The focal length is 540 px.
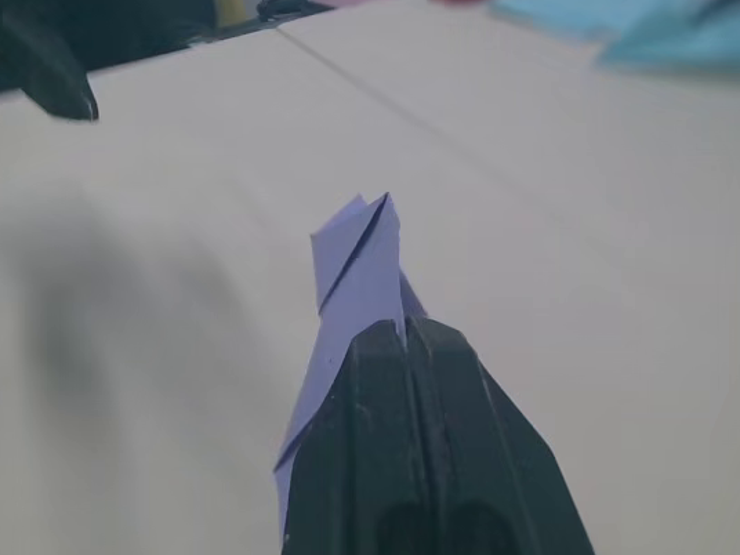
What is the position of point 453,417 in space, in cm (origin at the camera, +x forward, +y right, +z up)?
(6.6, 1.0, -1.7)

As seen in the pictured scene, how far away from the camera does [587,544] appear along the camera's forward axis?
5.7cm

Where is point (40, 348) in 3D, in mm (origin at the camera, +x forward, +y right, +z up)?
(267, -167, -36)

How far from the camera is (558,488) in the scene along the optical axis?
0.203ft

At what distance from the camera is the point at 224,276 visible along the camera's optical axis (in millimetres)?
294

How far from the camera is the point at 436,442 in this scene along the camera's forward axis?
63mm

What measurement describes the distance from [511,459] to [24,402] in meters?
0.25

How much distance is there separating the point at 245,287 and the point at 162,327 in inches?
1.81

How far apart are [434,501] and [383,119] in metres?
0.40

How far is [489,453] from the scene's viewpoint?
0.06 metres

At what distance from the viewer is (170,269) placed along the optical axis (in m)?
0.30

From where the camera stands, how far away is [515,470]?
0.06 m

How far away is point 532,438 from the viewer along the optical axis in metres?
0.07

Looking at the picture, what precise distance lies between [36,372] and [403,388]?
25.1 centimetres

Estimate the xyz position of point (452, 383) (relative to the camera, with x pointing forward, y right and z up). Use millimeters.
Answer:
(70, 11, -14)

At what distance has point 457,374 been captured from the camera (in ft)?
0.24
